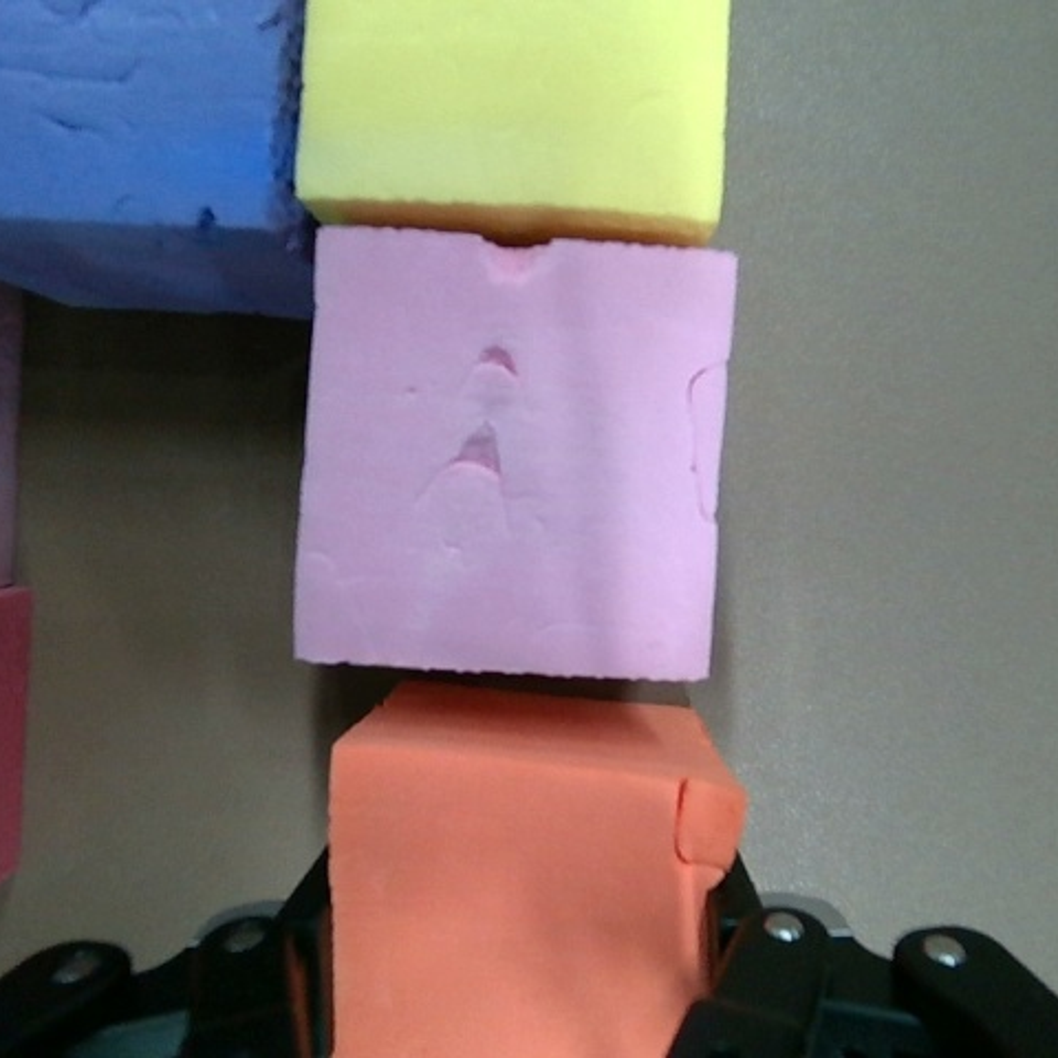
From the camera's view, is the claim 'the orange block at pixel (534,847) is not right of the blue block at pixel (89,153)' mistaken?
yes
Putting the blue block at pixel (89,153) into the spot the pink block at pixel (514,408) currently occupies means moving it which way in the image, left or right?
right
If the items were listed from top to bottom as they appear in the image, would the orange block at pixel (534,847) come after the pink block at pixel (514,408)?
yes
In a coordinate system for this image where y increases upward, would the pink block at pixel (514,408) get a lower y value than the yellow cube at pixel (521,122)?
yes
